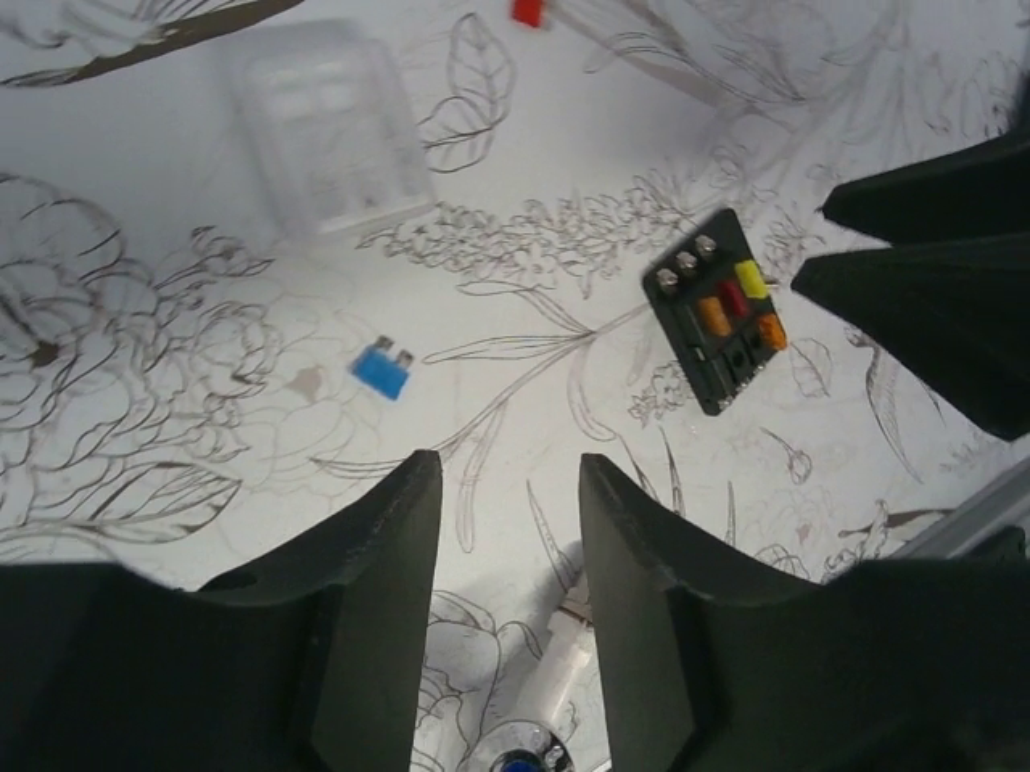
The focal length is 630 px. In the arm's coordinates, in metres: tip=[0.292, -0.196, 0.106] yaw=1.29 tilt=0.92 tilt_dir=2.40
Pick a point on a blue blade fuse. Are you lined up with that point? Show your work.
Blue blade fuse: at (374, 369)
Where the gripper would land if lowered vertically: (363, 416)
Error right in the image ≈ 0.004 m
Error up in the image ≈ 0.018 m
Image right, in the arm's axes = (cos(yaw), sin(yaw)) = (cos(1.29), sin(1.29)) = (0.277, 0.961)
Image up, in the arm's axes = (-sin(yaw), cos(yaw)) = (-0.961, 0.277)
Move = error right × image right + error up × image up = 0.004 × (0.277, 0.961) + 0.018 × (-0.961, 0.277) = (-0.016, 0.009) m
New position = tip + move = (0.292, -0.196) + (-0.016, 0.009) = (0.276, -0.187) m
Length of the move = √((-0.016)² + 0.009²) = 0.018 m
Lined up (within 0.02 m)? 0.018 < 0.02, so yes
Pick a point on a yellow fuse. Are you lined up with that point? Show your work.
Yellow fuse: at (749, 274)
Where the gripper would land if lowered vertically: (363, 416)
Error right in the image ≈ 0.178 m
Error up in the image ≈ 0.058 m
Image right, in the arm's axes = (cos(yaw), sin(yaw)) = (cos(1.29), sin(1.29)) = (0.277, 0.961)
Image up, in the arm's axes = (-sin(yaw), cos(yaw)) = (-0.961, 0.277)
Move = error right × image right + error up × image up = 0.178 × (0.277, 0.961) + 0.058 × (-0.961, 0.277) = (-0.006, 0.187) m
New position = tip + move = (0.292, -0.196) + (-0.006, 0.187) = (0.286, -0.009) m
Length of the move = √((-0.006)² + 0.187²) = 0.187 m
Lined up (within 0.02 m)? 0.187 ≥ 0.02, so no
